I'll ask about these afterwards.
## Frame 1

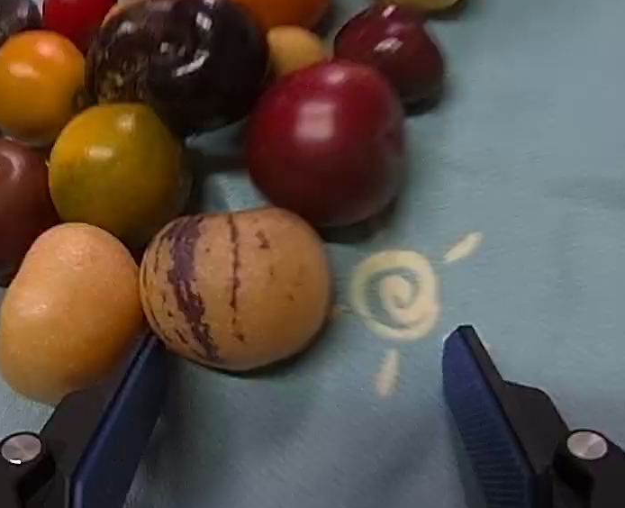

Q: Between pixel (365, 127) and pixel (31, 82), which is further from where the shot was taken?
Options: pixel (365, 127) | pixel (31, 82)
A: pixel (31, 82)
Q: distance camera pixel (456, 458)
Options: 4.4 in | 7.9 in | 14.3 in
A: 4.4 in
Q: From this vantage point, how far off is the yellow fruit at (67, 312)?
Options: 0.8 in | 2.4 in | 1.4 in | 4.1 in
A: 4.1 in
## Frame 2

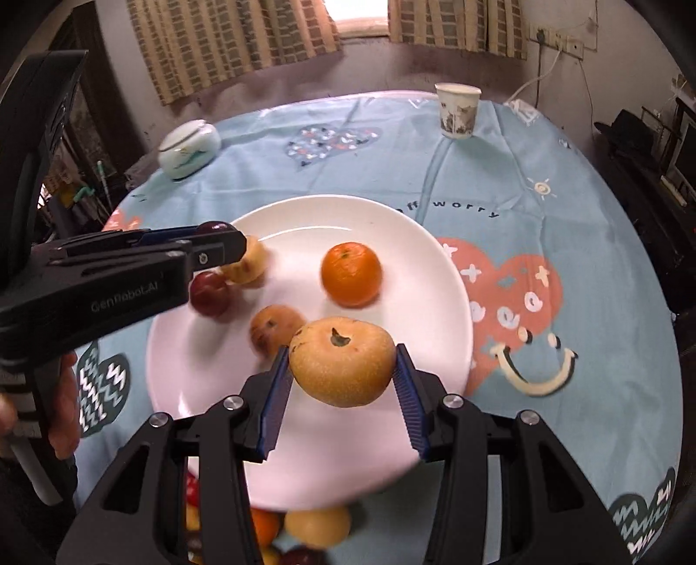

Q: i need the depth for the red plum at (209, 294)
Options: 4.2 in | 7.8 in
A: 7.8 in
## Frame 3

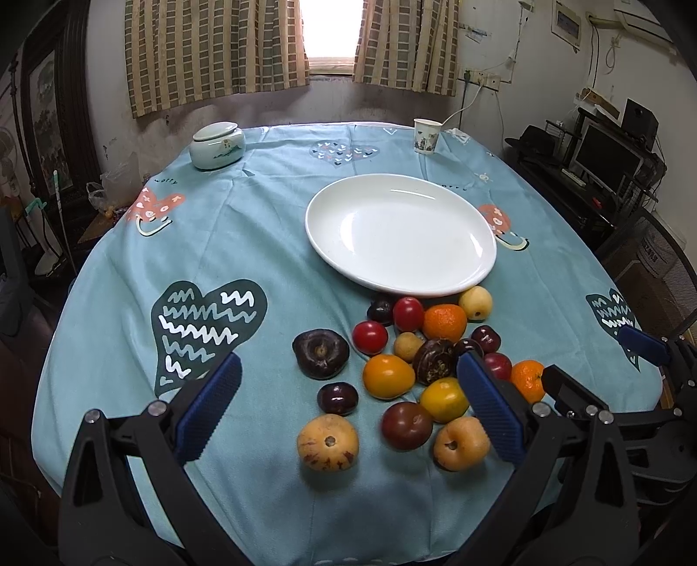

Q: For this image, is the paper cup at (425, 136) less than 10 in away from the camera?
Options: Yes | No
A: No
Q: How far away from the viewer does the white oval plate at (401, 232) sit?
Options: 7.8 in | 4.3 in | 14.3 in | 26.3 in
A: 14.3 in
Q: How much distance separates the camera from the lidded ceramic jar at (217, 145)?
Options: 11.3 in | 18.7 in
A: 18.7 in
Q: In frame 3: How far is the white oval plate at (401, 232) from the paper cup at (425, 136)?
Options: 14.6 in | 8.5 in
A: 14.6 in
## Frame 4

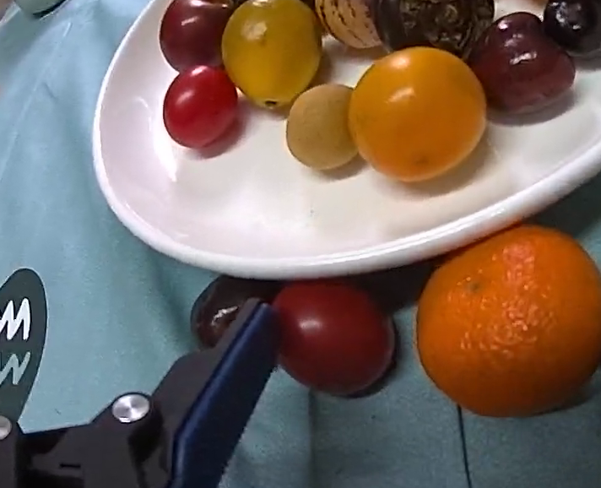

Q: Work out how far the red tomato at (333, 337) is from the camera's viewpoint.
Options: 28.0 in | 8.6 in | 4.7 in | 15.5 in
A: 4.7 in
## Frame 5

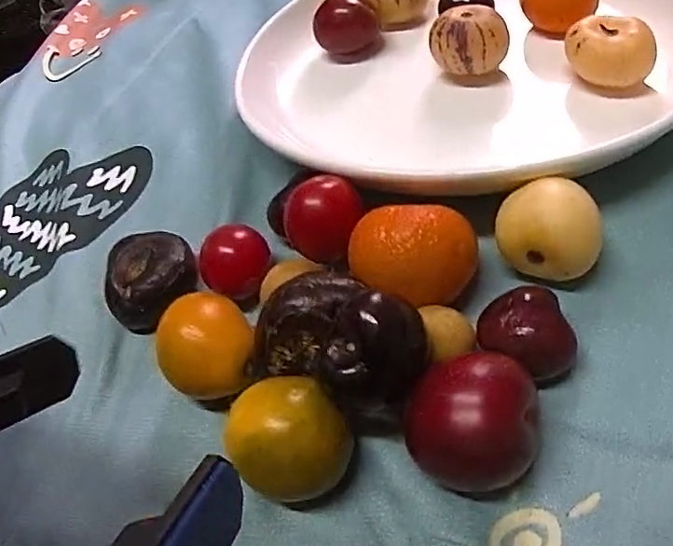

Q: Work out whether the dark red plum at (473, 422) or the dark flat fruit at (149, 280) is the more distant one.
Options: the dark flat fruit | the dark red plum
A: the dark flat fruit
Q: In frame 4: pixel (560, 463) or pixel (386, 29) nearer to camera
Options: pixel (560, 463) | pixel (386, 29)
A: pixel (560, 463)
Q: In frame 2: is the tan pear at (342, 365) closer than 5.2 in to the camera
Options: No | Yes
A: Yes
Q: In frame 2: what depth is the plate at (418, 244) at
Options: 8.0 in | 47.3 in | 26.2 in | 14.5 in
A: 8.0 in
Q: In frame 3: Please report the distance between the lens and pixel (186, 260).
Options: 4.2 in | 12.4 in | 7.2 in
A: 12.4 in
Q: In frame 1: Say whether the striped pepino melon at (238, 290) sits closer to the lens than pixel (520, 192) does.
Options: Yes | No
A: Yes
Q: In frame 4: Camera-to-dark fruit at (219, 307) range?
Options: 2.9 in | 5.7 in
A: 5.7 in
